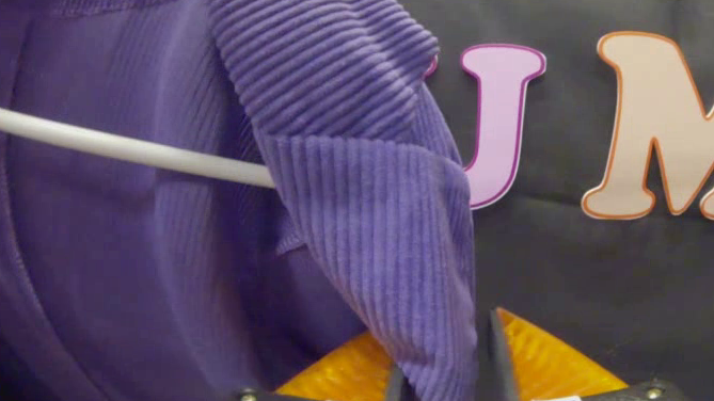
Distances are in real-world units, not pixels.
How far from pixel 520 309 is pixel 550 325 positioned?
0.226 ft

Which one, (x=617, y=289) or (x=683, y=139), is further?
(x=617, y=289)

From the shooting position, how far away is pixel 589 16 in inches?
13.00

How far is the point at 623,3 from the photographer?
0.292 metres

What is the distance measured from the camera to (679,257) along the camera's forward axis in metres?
0.356

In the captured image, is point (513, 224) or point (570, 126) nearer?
point (570, 126)

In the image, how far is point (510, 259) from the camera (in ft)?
1.669

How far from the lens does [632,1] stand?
11.15 inches

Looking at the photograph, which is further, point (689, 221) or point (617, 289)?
point (617, 289)

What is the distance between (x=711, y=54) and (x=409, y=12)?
506 mm

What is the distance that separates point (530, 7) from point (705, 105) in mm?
320

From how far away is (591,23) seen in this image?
33.2 cm

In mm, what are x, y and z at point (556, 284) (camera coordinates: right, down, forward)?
(320, 168, 476)

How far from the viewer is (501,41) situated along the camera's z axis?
0.418 metres

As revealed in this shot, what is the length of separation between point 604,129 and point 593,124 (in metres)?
0.018

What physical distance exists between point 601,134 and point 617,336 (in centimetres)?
41.9

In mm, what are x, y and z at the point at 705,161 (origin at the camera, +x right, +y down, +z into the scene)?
(497, -53, 291)

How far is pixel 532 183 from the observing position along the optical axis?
1.508 ft

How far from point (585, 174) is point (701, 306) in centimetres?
39.3

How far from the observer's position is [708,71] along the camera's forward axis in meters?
0.247

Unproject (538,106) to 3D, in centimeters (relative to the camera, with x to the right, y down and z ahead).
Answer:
(25.7, -15.5, 41.9)
